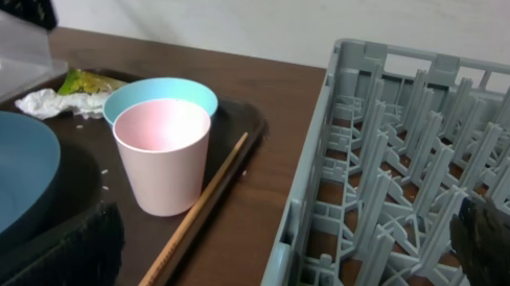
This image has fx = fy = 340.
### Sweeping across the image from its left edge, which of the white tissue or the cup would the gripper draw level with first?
The white tissue.

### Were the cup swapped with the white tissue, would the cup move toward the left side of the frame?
Yes.

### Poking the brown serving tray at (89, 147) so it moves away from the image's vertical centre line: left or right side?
Right.

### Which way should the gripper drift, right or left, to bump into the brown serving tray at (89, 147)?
Left.

